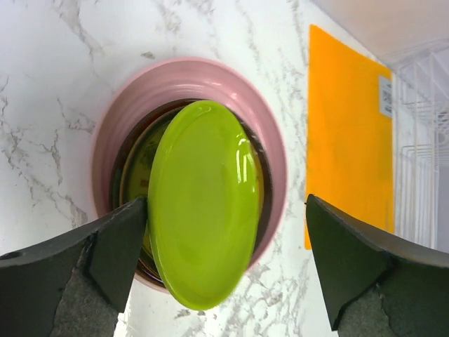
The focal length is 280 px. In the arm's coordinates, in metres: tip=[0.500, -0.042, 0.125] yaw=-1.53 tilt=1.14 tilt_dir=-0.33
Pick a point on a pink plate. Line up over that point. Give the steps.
Pink plate: pixel (192, 77)
Going straight down, the gripper lands at: (197, 204)
Error right in the picture ≈ 0.026 m
Error up in the picture ≈ 0.110 m
Picture right, in the arm's axes = (cos(yaw), sin(yaw)) = (cos(-1.53), sin(-1.53)) = (0.041, -0.999)
Picture up, in the arm's axes = (-sin(yaw), cos(yaw)) = (0.999, 0.041)
Move = error right × picture right + error up × picture up = 0.026 × (0.041, -0.999) + 0.110 × (0.999, 0.041) = (0.111, -0.021) m
Goal = tip + move = (0.500, -0.042) + (0.111, -0.021) = (0.611, -0.063) m
Distance to move = √(0.111² + (-0.021)²) = 0.113 m
Already lined up (within 0.02 m)? 0.113 ≥ 0.02, so no
